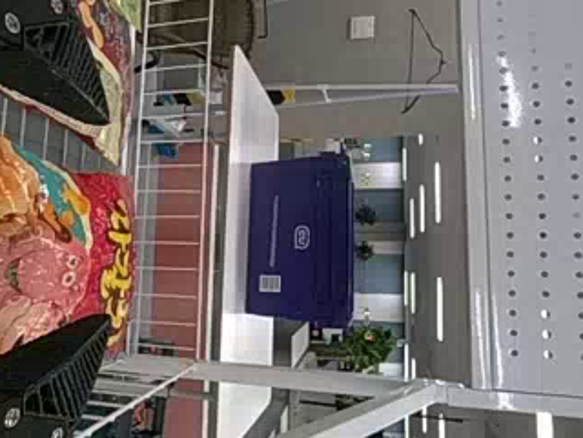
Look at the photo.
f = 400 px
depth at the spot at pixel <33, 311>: 8.8 inches
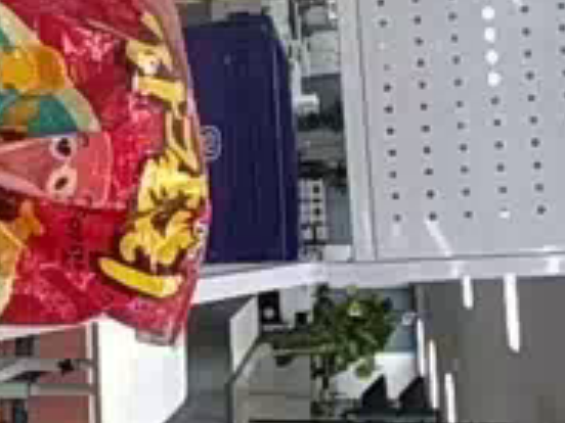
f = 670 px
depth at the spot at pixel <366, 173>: 19.6 inches
